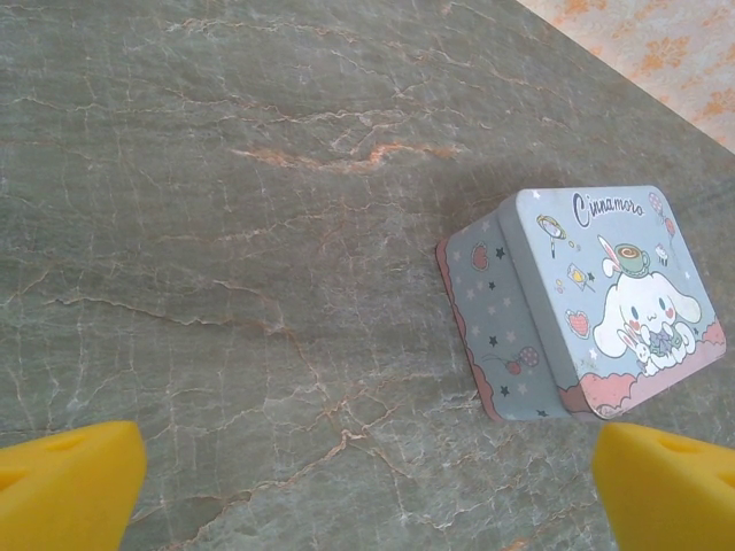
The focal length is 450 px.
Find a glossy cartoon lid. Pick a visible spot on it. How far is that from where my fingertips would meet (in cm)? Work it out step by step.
Where the fingertips would meet: pixel (367, 443), depth ≈ 9.4 cm
Glossy cartoon lid: pixel (624, 315), depth ≈ 26.1 cm
Forward = object depth - fingertip depth = 26.1 - 9.4 = 16.7 cm
Right of the fingertips ≈ 15.2 cm
Down from the fingertips ≈ -1.2 cm
Distance = √(forward² + right² + down²) = √(16.7² + 15.2² + (-1.2)²) = 22.6 cm
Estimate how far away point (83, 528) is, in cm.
7.6
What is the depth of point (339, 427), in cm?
23.5
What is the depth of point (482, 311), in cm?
27.5
